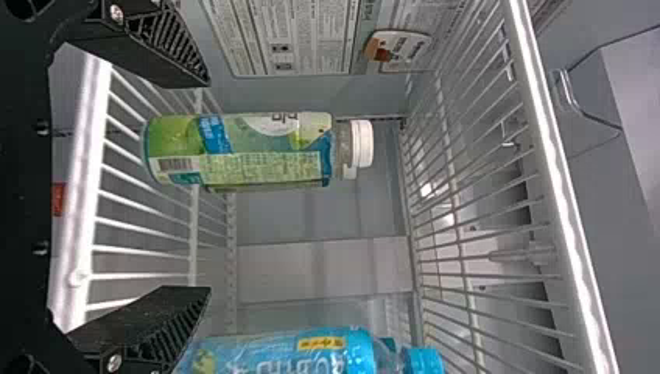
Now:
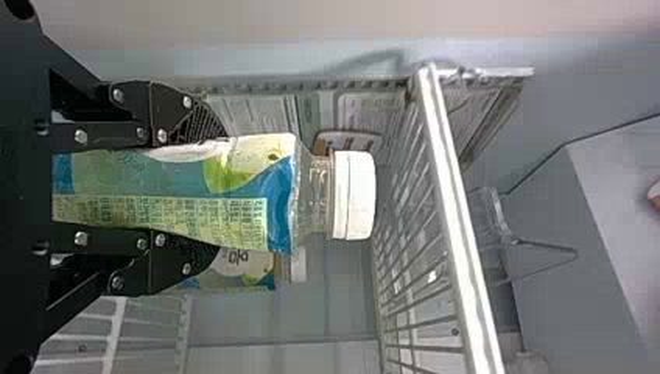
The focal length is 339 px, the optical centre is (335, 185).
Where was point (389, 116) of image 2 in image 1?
[444, 15]
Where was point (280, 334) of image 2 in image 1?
[318, 234]
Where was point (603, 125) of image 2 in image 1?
[641, 25]
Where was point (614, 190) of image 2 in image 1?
[641, 89]
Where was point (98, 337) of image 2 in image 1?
[184, 222]
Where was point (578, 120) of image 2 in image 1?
[619, 20]
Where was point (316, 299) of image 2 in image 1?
[349, 204]
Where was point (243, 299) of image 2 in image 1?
[281, 205]
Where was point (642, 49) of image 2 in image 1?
out of view
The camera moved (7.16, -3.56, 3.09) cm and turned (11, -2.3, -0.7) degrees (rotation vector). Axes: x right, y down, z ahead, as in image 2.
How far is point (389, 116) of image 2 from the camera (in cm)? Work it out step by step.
Same point in image 1: (444, 15)
Lens distortion: small
Corrected for the turn = (444, 15) rotated by (-11, 2.3, 0.7) degrees = (452, 90)
Parallax in x = 452 - 389 = 63 px
Pixels from centre = 452 - 335 = 117 px
Depth = (focal length × move right - pixels from centre × move ahead) / parallax = (339 × 7.16 - 117 × 3.09) / 63 = (2427.24 - 361.53) / 63 = 2065.71 / 63 = 32.8 cm
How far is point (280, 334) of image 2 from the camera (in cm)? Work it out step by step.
Same point in image 1: (318, 234)
Lens distortion: small
Corrected for the turn = (318, 234) rotated by (-11, 2.3, 0.7) degrees = (330, 303)
Parallax in x = 330 - 280 = 50 px
Pixels from centre = 330 - 335 = -5 px
Depth = (focal length × move right - pixels from centre × move ahead) / parallax = (339 × 7.16 - (-5) × 3.09) / 50 = (2427.24 - (-15.45)) / 50 = 2442.69 / 50 = 48.9 cm
